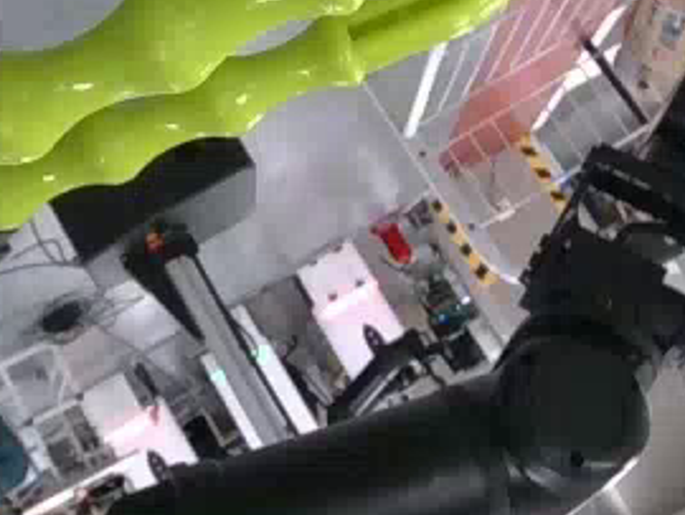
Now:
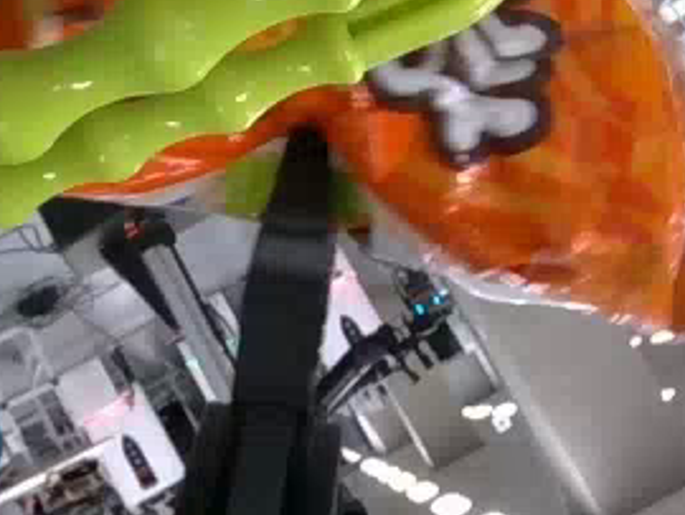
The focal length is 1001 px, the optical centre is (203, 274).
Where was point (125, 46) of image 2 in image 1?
moved
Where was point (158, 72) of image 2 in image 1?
moved
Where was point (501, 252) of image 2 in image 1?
moved
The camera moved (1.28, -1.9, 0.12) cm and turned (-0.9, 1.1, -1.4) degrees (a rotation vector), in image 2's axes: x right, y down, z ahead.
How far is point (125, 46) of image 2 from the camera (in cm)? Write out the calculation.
Same point in image 1: it moved, so can't triangulate
Depth by eye ≈ 11.7 cm
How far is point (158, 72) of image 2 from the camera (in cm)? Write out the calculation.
Same point in image 1: it moved, so can't triangulate
Depth by eye ≈ 11.8 cm
